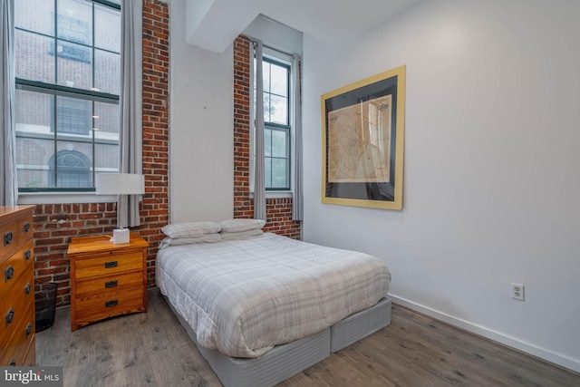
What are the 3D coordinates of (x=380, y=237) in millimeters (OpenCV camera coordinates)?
(965, 466, 2951)

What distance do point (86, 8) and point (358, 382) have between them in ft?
13.0

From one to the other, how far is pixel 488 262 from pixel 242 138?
2.93 metres

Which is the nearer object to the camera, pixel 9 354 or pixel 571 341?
pixel 9 354

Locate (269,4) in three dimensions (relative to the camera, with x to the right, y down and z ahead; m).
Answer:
(-0.18, -1.71, 2.49)

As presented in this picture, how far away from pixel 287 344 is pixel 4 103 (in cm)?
287

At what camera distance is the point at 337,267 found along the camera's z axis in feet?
6.71

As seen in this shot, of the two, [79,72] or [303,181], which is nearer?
[79,72]

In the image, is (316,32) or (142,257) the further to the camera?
(316,32)

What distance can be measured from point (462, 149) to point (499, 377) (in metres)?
1.62

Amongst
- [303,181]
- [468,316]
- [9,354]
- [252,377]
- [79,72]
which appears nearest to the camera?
[9,354]

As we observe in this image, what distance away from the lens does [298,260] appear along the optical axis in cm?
224

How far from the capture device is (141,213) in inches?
115

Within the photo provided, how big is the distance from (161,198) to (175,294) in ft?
4.27

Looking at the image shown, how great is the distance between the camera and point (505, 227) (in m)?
2.05

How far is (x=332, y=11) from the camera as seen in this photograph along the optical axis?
8.71ft

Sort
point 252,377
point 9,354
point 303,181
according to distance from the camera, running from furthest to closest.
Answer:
point 303,181 > point 252,377 > point 9,354

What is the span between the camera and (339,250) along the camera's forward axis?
2.53 m

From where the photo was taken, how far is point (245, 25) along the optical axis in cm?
282

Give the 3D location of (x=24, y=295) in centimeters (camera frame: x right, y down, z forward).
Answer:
(-131, 50, 136)

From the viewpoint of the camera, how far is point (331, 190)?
11.6 feet

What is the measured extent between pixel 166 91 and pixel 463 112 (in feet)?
9.71

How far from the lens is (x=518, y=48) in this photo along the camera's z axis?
1.97 metres
